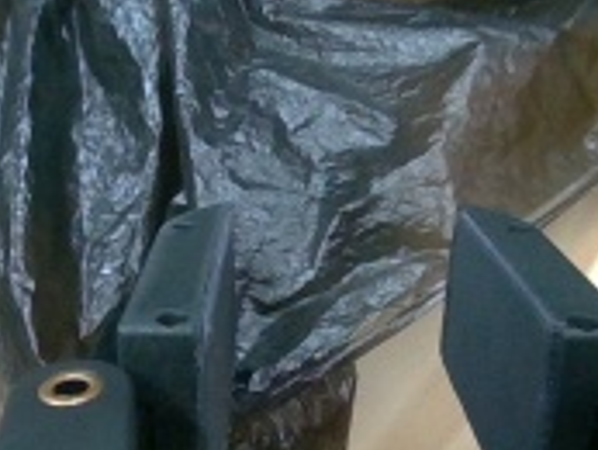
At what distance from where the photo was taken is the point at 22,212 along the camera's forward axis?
0.491ft

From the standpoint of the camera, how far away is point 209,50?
16.7 centimetres

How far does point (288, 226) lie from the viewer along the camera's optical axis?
140 millimetres

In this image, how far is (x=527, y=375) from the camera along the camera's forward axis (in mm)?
82

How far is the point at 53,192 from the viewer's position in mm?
153

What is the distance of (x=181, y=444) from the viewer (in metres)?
0.077

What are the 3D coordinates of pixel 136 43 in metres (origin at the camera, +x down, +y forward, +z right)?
(-0.040, 0.166, -0.036)

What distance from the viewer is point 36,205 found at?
15.0cm

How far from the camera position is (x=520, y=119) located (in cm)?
15.8

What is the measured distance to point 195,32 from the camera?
6.59 inches
